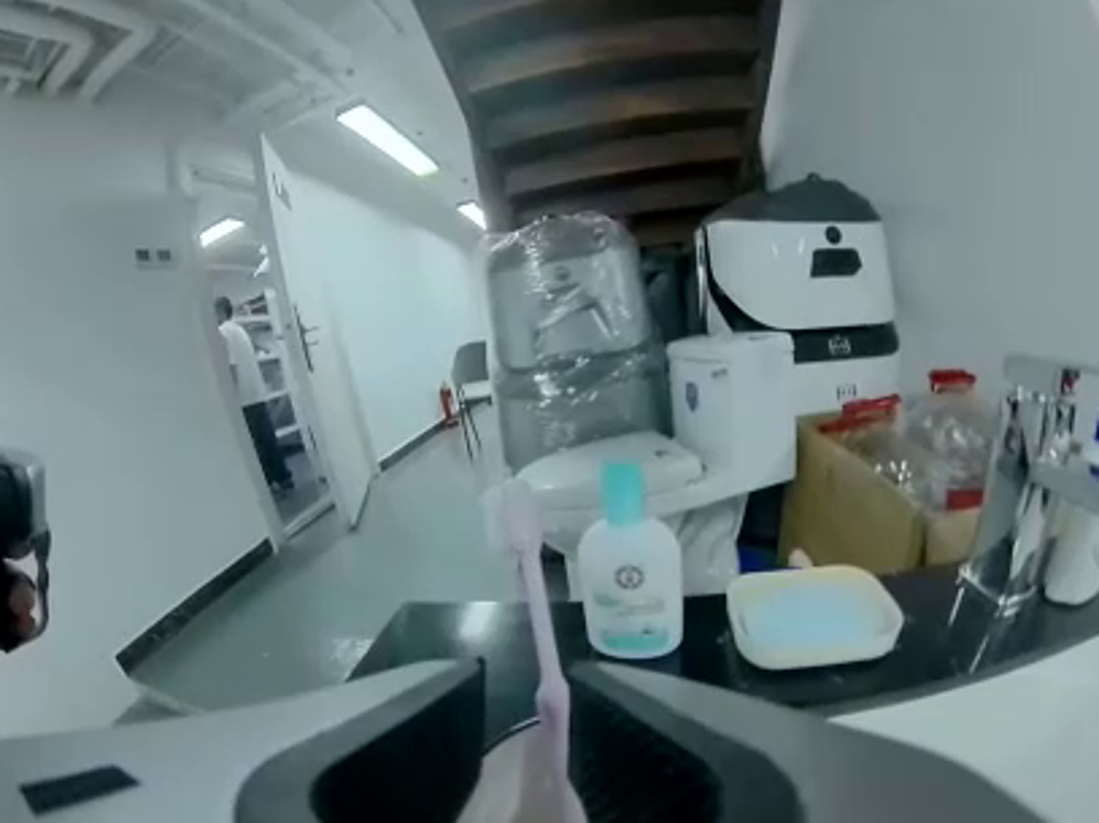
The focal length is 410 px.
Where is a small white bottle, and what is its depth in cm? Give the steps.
Pixel: (625, 557)
Edge pixels: (579, 559), (681, 559)
Size in the image = 681 - 579 = 102 px
Real size ≈ 6.0 cm
Distance from the camera = focal length * real size / size in the image = 410 * 6.0 / 102 = 24.1 cm
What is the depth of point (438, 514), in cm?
203.4
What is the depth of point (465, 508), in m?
2.052
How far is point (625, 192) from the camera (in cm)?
184.0
